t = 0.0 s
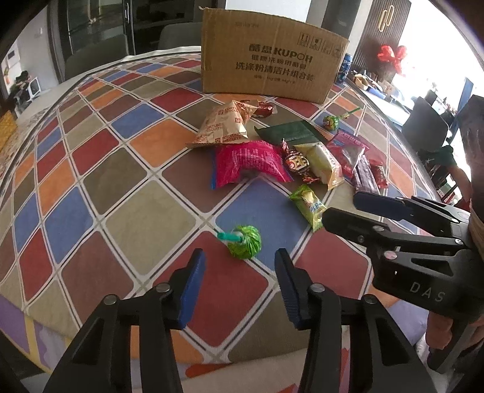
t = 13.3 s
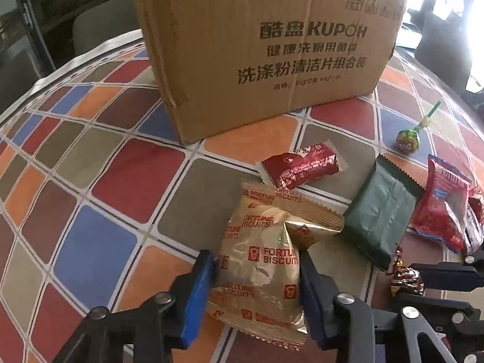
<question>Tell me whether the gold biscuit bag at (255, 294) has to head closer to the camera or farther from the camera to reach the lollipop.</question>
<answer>Farther</answer>
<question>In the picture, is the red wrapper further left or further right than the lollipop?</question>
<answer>Left</answer>
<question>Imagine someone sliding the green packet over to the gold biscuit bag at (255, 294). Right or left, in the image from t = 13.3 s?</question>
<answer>Left</answer>
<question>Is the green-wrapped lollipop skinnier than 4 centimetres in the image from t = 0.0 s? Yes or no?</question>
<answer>Yes</answer>
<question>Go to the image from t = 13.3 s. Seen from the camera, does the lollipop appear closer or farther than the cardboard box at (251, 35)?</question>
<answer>Farther</answer>
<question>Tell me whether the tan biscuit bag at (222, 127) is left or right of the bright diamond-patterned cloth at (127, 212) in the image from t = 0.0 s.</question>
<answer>Right</answer>
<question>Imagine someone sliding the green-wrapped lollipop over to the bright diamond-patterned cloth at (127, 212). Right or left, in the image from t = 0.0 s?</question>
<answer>Left</answer>
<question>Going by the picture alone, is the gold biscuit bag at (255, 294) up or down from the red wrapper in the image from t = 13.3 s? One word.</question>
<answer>Down</answer>
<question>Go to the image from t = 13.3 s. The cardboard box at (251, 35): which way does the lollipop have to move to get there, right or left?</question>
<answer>Left</answer>
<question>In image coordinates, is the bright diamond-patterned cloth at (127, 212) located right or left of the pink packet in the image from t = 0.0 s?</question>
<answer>Left</answer>
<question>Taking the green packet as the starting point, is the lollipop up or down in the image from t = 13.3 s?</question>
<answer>Up</answer>
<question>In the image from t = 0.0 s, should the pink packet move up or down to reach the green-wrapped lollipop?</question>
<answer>Down</answer>
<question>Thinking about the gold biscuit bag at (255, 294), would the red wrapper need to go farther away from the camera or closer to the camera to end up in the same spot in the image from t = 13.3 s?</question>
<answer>Closer</answer>
